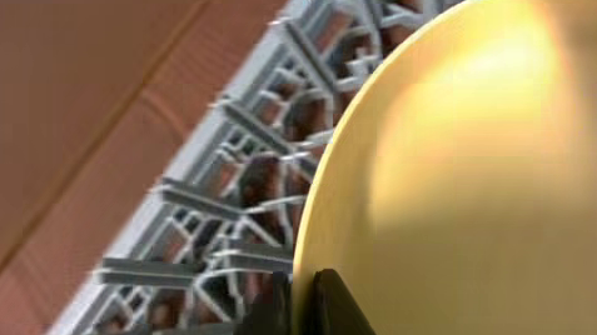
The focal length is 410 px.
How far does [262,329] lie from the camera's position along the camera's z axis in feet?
0.22

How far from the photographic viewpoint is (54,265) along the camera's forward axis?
0.35 meters

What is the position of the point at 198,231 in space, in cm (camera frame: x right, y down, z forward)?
(-6.9, 4.4, 28.3)

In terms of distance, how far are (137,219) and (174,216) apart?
0.03 m

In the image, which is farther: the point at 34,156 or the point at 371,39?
the point at 34,156

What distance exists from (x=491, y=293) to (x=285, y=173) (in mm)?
167

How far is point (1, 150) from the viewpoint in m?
0.31

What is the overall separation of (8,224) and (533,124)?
0.41 meters

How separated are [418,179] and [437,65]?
0.111ft

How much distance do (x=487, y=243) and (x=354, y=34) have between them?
199 millimetres

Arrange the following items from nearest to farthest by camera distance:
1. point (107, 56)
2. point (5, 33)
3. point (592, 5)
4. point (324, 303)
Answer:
point (324, 303), point (592, 5), point (5, 33), point (107, 56)

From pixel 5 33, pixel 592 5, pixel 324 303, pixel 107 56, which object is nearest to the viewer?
pixel 324 303

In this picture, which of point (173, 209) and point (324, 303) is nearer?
point (324, 303)

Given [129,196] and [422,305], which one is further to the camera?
[129,196]

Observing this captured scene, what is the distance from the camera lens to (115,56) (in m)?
0.33

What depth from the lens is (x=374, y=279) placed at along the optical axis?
0.11 m

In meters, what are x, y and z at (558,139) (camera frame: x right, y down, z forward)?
(0.079, -0.009, 0.123)

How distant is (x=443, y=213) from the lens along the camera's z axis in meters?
0.12

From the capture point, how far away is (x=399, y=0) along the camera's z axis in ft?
0.93

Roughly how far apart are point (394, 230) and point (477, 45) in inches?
2.35

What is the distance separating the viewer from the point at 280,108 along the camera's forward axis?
0.30m

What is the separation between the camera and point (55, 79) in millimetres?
311

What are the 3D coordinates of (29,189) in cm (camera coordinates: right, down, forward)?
(-23.3, 1.9, 34.9)
